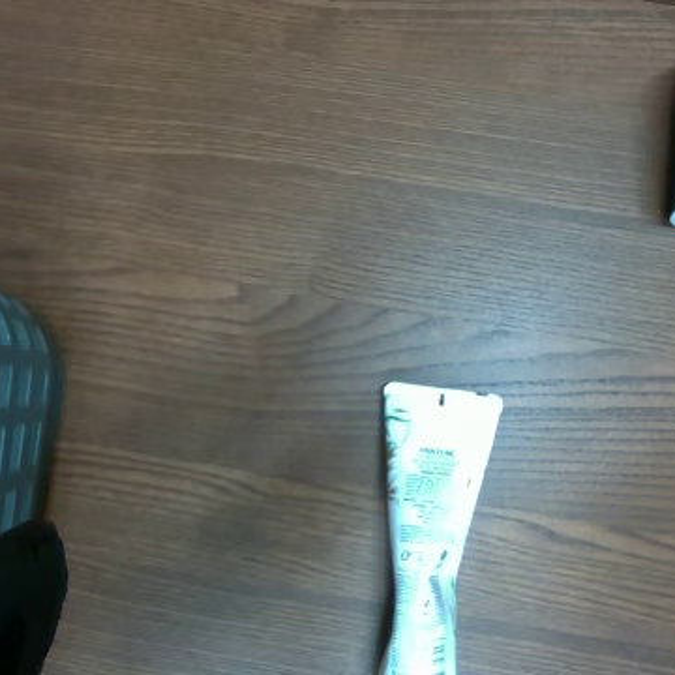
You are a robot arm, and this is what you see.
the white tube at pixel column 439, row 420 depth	39.2 cm
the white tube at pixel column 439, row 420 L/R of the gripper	right
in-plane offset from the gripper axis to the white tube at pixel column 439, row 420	right: 4.2 cm and down: 14.7 cm
